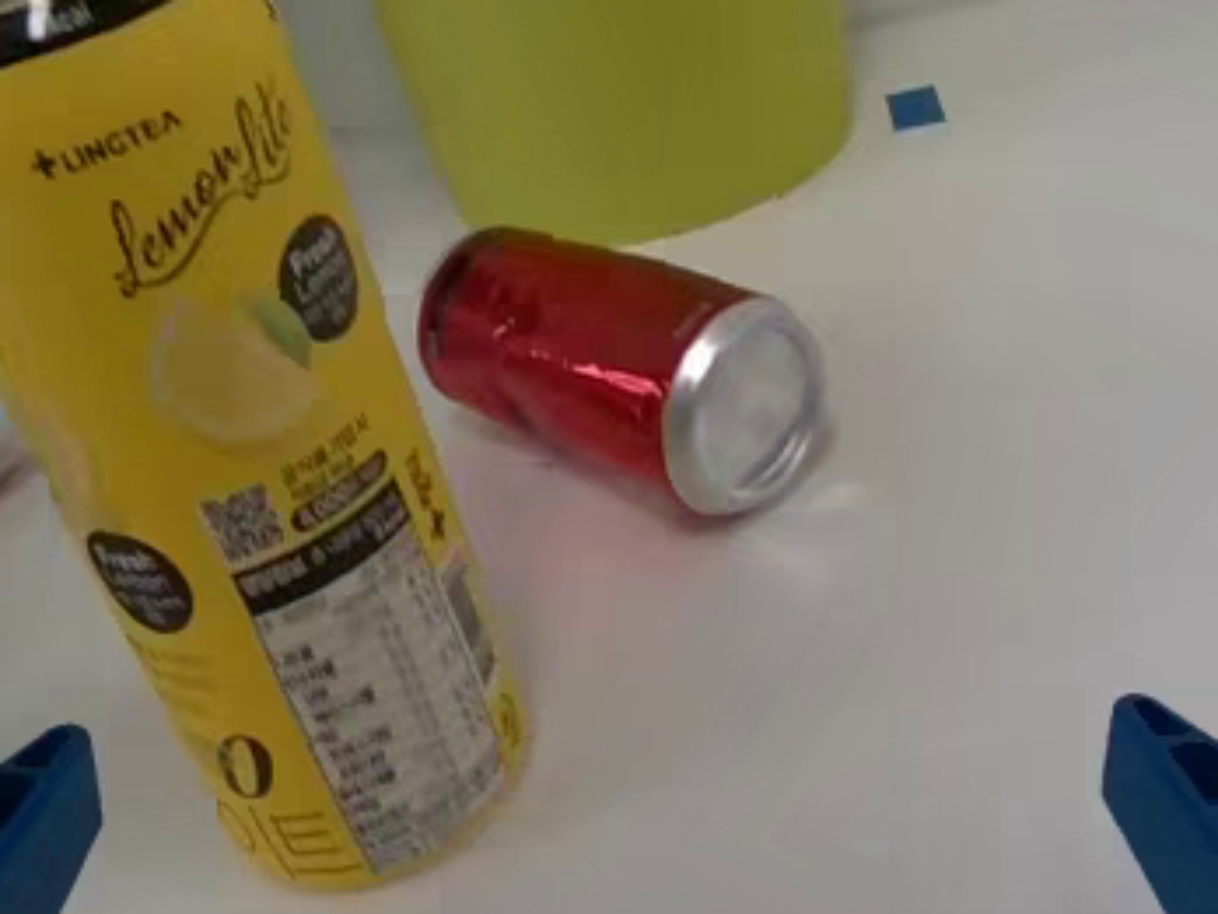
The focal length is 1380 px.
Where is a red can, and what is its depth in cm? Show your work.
Position in the image: (698, 393)
Edge pixels: (581, 455), (666, 263)
Size in the image = sqrt((666 - 581)^2 + (455 - 263)^2) = 210 px
Physical size ≈ 5.1 cm
Depth = focal length * physical size / size in the image = 1380 * 5.1 / 210 = 33.5 cm
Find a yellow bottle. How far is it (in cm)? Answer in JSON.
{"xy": [117, 166], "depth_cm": 18.4}
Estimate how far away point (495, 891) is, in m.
0.251
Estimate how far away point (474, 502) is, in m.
0.360
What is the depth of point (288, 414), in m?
0.211
